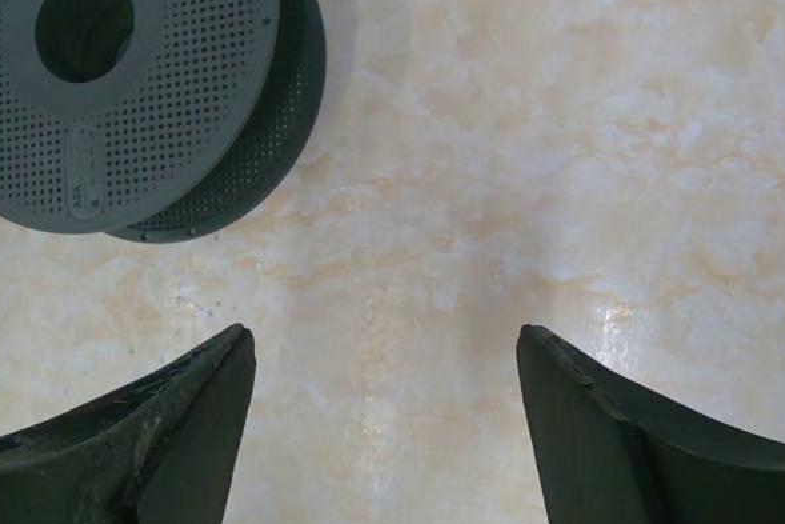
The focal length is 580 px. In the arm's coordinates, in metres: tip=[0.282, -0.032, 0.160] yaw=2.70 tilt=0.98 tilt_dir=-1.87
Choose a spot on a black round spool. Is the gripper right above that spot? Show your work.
Black round spool: at (80, 139)
Where the gripper would land: (453, 326)
Offset right in the picture: about -0.167 m
Offset up in the picture: about 0.087 m
Picture right, in the arm's axes = (cos(yaw), sin(yaw)) = (cos(2.70), sin(2.70)) = (-0.904, 0.427)
Picture up, in the arm's axes = (-sin(yaw), cos(yaw)) = (-0.427, -0.904)
Move = offset right * picture right + offset up * picture up = -0.167 * (-0.904, 0.427) + 0.087 * (-0.427, -0.904) = (0.114, -0.150) m
Goal = tip + move = (0.282, -0.032) + (0.114, -0.150) = (0.396, -0.182) m
Length of the move = sqrt(0.114^2 + (-0.150)^2) = 0.188 m
Lined up (within 0.02 m)? 0.188 >= 0.02, so no
